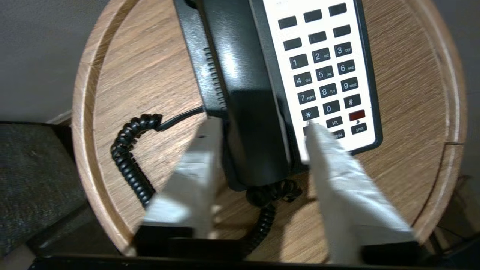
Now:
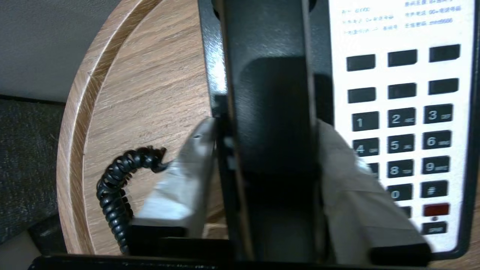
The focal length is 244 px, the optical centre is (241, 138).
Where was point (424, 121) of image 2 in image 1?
[336, 55]
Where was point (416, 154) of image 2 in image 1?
[335, 79]
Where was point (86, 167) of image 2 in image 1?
[97, 139]
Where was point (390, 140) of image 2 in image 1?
[317, 71]
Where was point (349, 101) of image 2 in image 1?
[285, 49]
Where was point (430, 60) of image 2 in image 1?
[330, 15]
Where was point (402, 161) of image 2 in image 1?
[328, 85]
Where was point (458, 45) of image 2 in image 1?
[344, 3]
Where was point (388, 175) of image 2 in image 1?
[322, 96]
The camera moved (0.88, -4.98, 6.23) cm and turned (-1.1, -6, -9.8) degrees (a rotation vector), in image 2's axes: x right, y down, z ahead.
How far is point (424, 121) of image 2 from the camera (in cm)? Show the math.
In image 1: (336, 55)
Lens distortion: small
Corrected for the turn = (336, 55) rotated by (1.1, 6, 9.8) degrees = (382, 66)
Shift in y = 66 - 121 = -55 px
Pixels from centre = 66 - 138 = -72 px
Depth = (focal length · move down - pixels from centre · move ahead) / shift = (244 · (-4.98) - (-72) · 6.23) / (-55) = (-1215.12 - (-448.56)) / (-55) = -766.56 / (-55) = 13.9 cm
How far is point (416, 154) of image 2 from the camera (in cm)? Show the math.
In image 1: (335, 79)
Lens distortion: small
Corrected for the turn = (335, 79) rotated by (1.1, 6, 9.8) degrees = (376, 91)
Shift in y = 91 - 154 = -63 px
Pixels from centre = 91 - 138 = -47 px
Depth = (focal length · move down - pixels from centre · move ahead) / shift = (244 · (-4.98) - (-47) · 6.23) / (-63) = (-1215.12 - (-292.81)) / (-63) = -922.31 / (-63) = 14.6 cm
